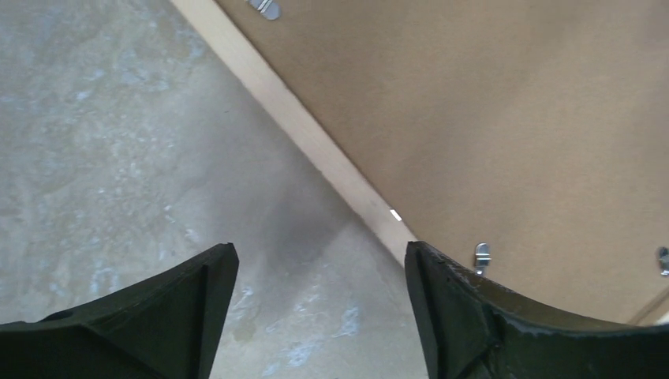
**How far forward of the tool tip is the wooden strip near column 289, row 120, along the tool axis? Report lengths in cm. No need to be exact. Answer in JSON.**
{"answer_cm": 6}

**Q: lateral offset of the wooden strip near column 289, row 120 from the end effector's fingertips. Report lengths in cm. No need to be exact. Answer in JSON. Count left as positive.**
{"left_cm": 2}

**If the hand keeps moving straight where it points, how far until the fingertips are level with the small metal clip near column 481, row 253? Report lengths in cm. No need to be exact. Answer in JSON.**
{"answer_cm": 3}

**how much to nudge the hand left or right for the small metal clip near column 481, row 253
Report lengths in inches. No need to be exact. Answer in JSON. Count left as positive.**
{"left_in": -4}

